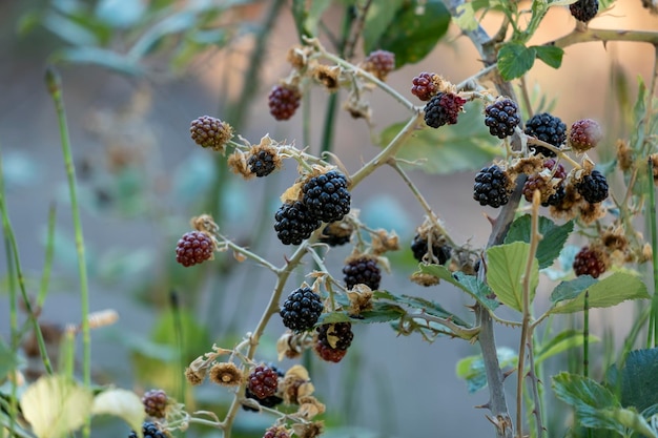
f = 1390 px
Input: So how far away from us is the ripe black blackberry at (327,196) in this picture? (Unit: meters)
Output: About 0.509 m
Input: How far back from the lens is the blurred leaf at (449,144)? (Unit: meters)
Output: About 0.696 m
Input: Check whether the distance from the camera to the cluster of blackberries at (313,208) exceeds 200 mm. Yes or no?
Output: Yes
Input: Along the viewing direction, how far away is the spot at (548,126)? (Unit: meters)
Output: About 0.531 m
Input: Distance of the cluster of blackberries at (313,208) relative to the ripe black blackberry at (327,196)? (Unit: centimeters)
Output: About 0.7 cm
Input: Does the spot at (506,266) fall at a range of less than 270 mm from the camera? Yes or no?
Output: No
